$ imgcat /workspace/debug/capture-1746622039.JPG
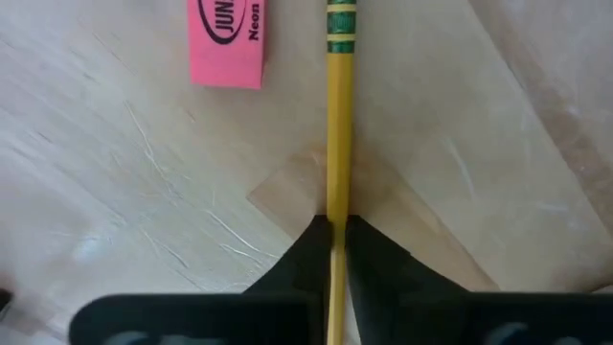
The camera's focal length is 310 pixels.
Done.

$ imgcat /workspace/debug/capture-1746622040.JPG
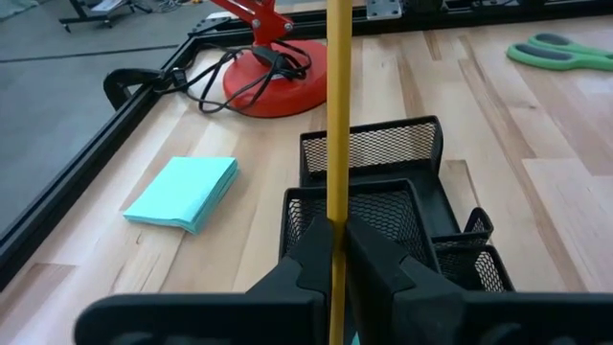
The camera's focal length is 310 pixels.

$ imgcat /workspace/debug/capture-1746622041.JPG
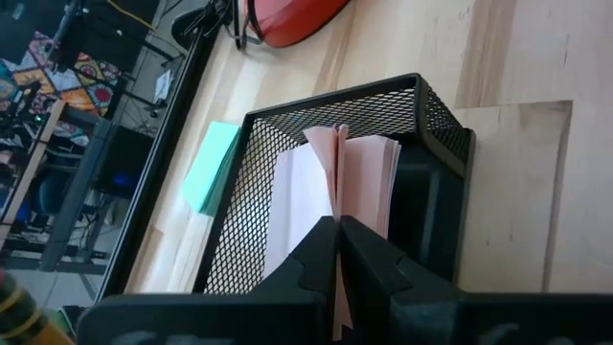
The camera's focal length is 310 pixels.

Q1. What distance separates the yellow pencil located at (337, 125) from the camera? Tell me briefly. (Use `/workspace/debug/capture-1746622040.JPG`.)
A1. Estimated at 92 mm.

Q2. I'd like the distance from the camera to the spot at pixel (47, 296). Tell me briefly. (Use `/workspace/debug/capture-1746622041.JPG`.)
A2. The depth is 3698 mm.

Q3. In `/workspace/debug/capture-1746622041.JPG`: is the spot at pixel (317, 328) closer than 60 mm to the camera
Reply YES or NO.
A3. YES

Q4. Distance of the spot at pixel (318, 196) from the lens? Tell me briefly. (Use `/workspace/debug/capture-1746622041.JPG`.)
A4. Maybe 115 mm.

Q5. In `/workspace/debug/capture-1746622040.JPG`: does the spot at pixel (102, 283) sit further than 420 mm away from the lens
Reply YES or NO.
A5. NO

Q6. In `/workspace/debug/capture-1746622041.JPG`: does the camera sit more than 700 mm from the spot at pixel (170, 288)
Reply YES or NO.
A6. NO

